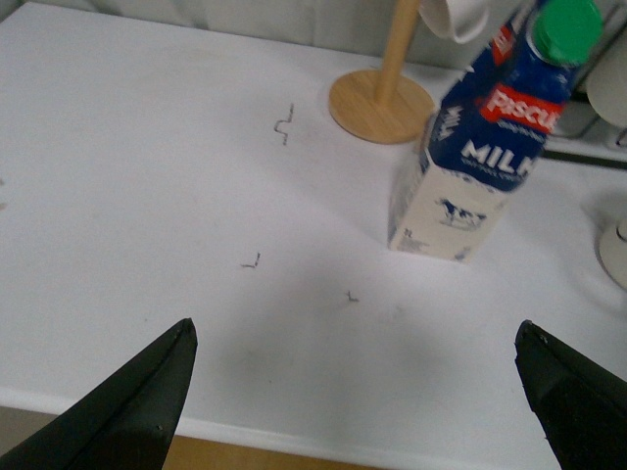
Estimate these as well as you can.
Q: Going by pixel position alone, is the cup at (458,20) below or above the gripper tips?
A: above
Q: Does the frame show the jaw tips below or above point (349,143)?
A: below
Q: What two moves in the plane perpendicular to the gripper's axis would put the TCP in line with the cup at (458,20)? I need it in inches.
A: 4.9 right, then 2.6 up
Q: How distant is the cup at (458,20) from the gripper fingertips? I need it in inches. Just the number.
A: 14.4
